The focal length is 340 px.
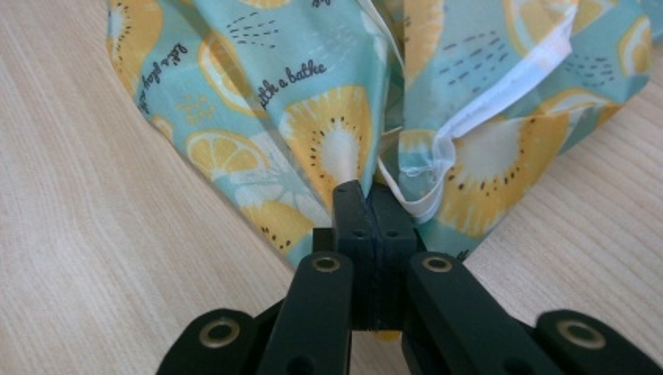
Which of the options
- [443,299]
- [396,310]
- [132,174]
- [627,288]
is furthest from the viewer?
[132,174]

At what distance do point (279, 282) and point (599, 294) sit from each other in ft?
0.336

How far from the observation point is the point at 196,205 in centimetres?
12.8

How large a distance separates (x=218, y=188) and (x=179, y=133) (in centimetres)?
2.4

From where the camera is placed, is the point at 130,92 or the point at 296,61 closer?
the point at 296,61

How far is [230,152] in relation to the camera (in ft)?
0.365

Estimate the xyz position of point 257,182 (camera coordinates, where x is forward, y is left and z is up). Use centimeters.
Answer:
(10.7, 2.3, 0.2)

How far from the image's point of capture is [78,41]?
160mm

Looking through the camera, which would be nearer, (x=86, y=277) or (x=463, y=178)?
(x=463, y=178)

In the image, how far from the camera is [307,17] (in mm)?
112

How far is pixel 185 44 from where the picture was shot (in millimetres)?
122

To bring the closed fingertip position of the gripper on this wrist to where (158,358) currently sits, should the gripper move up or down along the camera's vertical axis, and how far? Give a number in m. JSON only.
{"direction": "down", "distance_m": 0.049}

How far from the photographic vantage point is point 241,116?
11.4 centimetres

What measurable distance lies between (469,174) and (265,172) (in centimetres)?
6.1

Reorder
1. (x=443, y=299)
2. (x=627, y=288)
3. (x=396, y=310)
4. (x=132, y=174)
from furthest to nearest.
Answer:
1. (x=132, y=174)
2. (x=627, y=288)
3. (x=396, y=310)
4. (x=443, y=299)

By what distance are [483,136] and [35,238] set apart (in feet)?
0.536

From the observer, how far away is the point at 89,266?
124 mm

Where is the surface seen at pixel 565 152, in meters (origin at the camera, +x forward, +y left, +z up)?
(0.119, -0.083, 0.013)

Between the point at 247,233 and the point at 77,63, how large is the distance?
0.121m

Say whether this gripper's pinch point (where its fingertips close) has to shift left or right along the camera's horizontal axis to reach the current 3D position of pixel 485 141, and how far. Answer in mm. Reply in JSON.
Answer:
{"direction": "right", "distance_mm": 32}

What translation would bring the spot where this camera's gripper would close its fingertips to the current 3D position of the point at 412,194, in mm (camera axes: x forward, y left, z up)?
(-19, -13, 7)

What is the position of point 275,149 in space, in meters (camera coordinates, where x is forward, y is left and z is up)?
(0.110, 0.018, 0.013)

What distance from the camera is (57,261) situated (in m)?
0.126

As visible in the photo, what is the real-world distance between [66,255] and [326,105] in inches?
4.43

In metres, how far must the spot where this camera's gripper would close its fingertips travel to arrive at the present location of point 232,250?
0.047

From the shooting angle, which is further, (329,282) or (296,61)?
(296,61)

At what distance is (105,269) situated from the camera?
0.406 ft
